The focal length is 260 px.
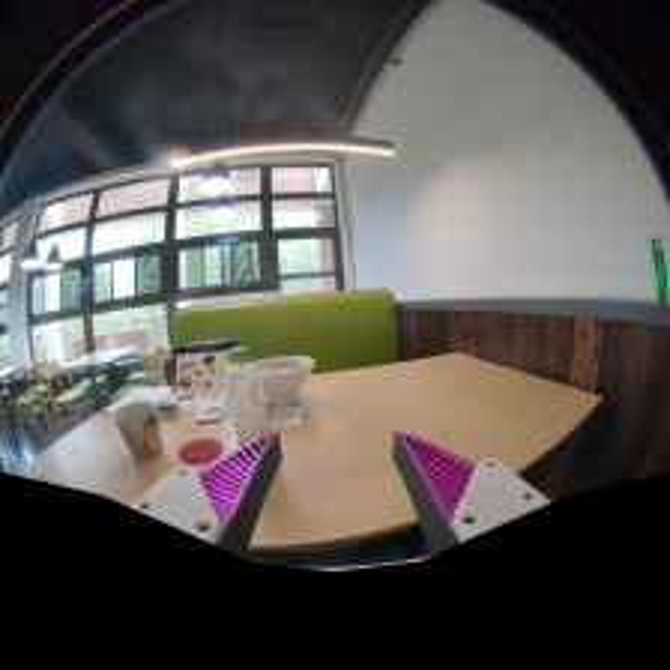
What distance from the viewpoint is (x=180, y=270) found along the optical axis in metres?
2.875

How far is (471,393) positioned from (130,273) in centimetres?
376.9

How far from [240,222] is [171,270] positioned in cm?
110.5

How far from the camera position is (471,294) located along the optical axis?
49.19 inches

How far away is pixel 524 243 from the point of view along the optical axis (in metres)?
0.833

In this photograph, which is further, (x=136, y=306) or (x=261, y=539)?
(x=136, y=306)

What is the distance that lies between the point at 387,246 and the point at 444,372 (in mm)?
1687

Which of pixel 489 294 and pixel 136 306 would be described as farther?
pixel 136 306

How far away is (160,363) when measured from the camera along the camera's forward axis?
2.194 m

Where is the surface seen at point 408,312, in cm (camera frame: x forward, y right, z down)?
(141.5, 40.4, -12.0)

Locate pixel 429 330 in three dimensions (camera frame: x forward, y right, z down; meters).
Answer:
(1.230, 0.460, -0.018)

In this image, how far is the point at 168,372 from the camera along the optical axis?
2.648 meters

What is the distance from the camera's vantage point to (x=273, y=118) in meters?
2.169

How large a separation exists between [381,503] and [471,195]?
1396 millimetres

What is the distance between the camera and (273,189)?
10.333 ft

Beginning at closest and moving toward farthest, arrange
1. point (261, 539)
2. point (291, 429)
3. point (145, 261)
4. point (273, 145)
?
1. point (261, 539)
2. point (291, 429)
3. point (273, 145)
4. point (145, 261)

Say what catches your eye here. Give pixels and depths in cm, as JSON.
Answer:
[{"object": "white cup", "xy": [282, 381], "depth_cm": 59.8}, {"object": "dark wooden partition", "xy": [554, 336], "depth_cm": 53.3}, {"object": "small tan cup", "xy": [136, 432], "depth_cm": 32.8}, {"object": "light wooden table", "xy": [390, 420], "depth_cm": 50.2}]

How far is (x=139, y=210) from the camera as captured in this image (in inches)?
98.00
